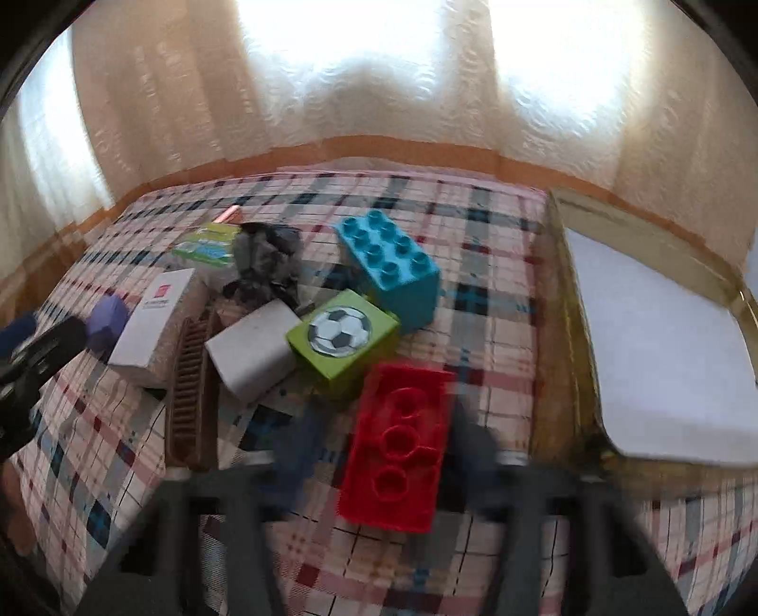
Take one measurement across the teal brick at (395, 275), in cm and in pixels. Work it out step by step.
Real size ~ 7.4 cm
Edge pixels: (338, 223), (435, 311)
Apparent size = sqrt((435 - 338)**2 + (311 - 223)**2) = 131 px
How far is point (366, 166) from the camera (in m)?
0.320
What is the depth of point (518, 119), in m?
0.219
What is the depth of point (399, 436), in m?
0.095
